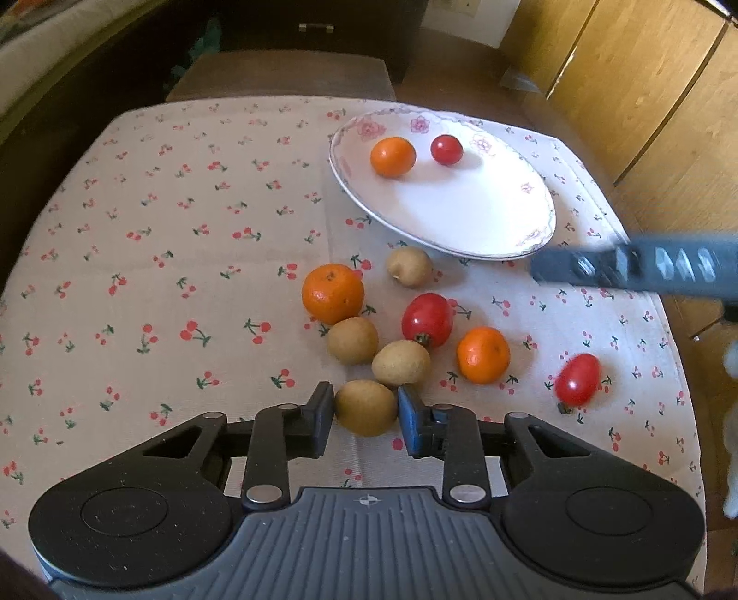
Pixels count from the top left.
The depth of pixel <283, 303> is 0.199 m.
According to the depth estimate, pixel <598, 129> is 0.682 m from the camera.
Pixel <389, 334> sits 0.203 m from the camera.
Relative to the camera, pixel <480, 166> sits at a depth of 0.295 m.
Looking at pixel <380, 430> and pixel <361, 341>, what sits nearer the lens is pixel <380, 430>.
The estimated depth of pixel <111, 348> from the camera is 0.160 m.
